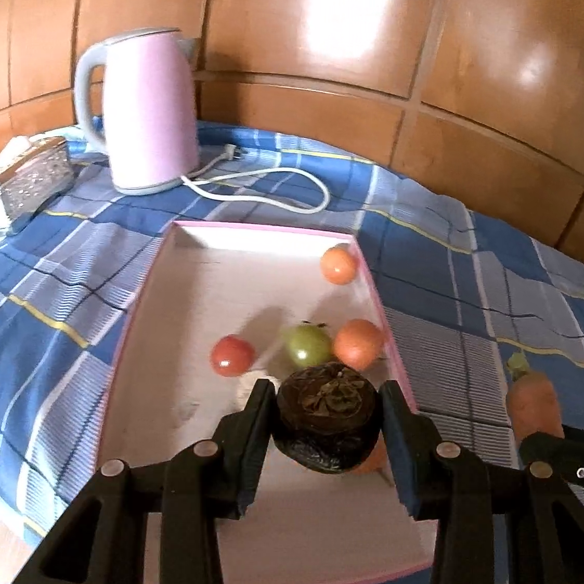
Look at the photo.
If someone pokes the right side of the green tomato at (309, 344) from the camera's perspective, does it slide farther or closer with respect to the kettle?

Closer.

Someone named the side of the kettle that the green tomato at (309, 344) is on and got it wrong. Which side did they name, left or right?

Left.

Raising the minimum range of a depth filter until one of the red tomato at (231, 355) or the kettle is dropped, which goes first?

The red tomato.

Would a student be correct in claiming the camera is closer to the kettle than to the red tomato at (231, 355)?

No.

